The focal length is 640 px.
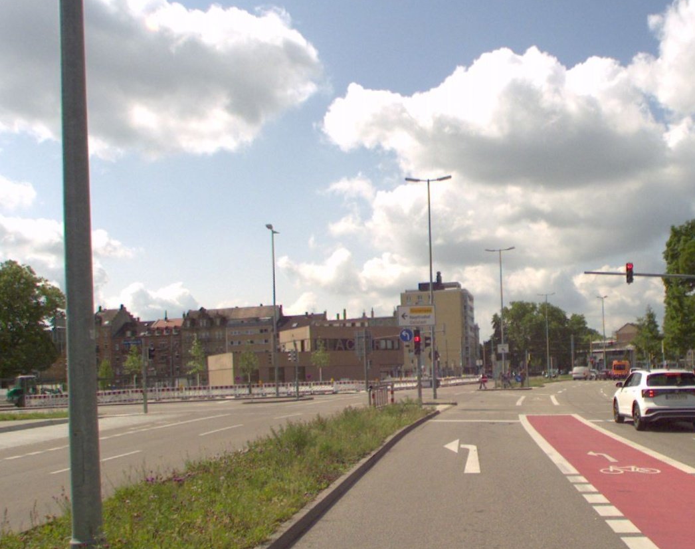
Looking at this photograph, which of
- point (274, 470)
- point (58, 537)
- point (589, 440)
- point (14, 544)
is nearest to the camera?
point (58, 537)

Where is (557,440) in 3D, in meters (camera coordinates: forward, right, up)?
(13.40, 4.66, -3.59)

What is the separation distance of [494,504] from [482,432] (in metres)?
8.77

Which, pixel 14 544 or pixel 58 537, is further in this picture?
pixel 14 544

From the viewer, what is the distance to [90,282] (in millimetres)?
5193

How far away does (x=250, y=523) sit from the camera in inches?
229

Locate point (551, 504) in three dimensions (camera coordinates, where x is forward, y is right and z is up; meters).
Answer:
(6.83, 2.33, -2.57)

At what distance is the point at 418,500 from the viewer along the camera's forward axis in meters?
7.34

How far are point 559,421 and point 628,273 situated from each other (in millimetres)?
9793

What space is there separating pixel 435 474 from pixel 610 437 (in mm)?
6393

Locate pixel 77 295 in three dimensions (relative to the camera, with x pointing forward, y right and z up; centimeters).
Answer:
(511, -194, -18)

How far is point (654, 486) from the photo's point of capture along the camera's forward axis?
7.68 metres

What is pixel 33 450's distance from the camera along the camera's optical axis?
54.6ft

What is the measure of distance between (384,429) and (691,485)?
8.14 m

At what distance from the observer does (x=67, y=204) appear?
527cm

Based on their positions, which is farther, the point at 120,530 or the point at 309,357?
the point at 309,357

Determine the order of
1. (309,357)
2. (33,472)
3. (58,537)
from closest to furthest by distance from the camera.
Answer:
(58,537) < (33,472) < (309,357)

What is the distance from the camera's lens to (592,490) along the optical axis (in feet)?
24.7

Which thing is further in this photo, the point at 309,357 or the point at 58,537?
the point at 309,357

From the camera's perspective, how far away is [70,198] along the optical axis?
5189 millimetres

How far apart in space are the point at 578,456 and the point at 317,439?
4564 mm

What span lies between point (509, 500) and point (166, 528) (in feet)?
12.4

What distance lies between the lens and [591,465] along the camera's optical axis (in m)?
9.58
